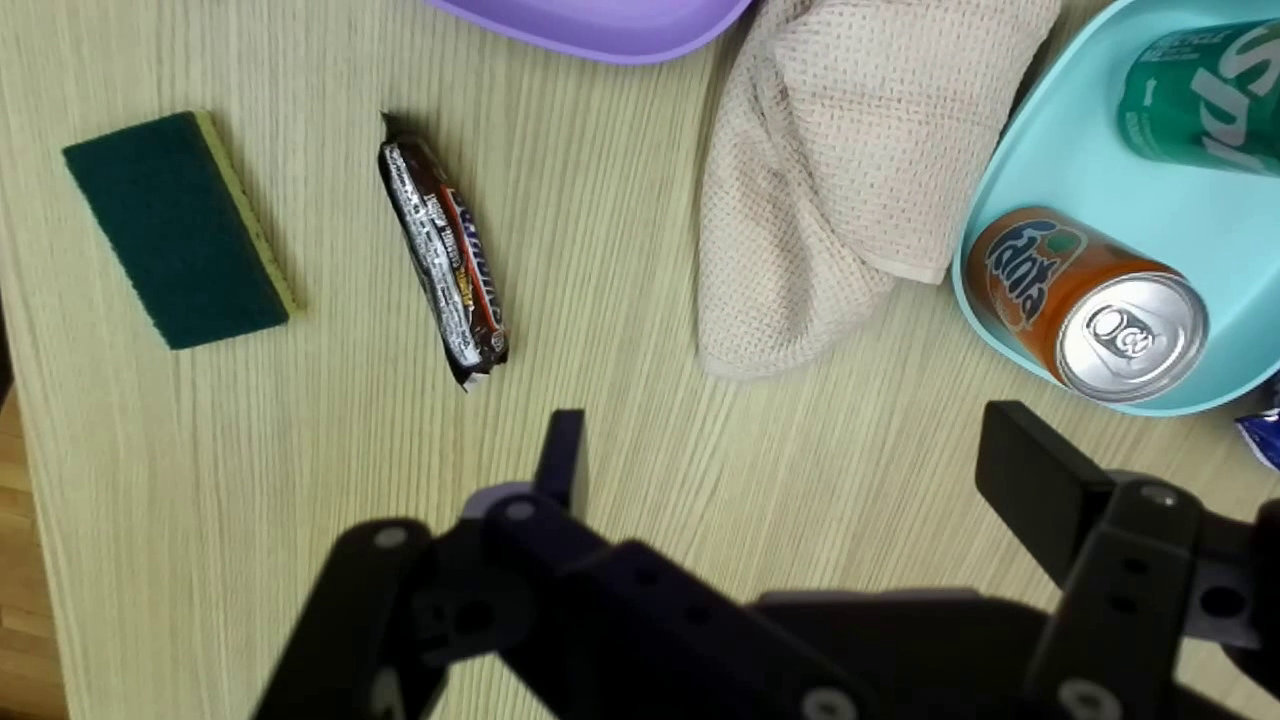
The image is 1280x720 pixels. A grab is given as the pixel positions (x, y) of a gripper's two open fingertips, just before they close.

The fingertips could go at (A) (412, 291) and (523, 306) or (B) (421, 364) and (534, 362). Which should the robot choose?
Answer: A

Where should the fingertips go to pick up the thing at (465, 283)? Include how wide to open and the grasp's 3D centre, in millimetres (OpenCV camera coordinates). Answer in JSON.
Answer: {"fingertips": [[402, 260], [502, 239]], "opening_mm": 54, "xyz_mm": [-100, -52, 373]}

